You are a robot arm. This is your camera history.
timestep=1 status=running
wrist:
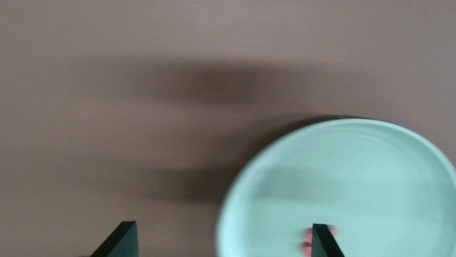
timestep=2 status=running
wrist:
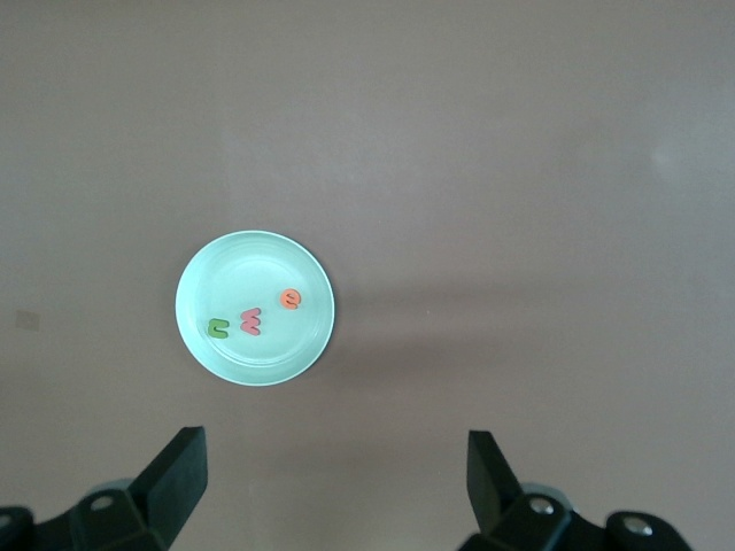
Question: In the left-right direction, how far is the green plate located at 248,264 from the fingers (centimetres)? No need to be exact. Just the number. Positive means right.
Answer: -14

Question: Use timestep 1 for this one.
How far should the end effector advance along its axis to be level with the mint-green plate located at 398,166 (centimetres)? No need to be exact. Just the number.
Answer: 8

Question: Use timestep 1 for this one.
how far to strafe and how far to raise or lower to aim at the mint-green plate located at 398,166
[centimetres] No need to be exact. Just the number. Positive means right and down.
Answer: [13, -1]

